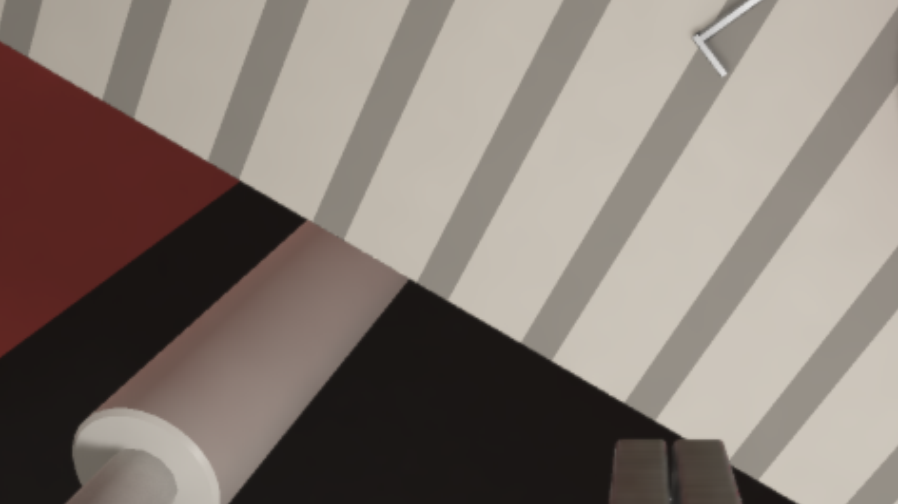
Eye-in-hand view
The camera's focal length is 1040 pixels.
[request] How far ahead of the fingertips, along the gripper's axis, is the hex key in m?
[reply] Around 0.286 m
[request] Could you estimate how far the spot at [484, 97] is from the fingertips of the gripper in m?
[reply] Around 0.324 m
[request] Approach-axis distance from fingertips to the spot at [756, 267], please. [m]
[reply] Around 0.280 m
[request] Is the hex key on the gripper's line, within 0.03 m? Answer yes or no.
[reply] No
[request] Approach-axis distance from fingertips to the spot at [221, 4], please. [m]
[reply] Around 0.340 m
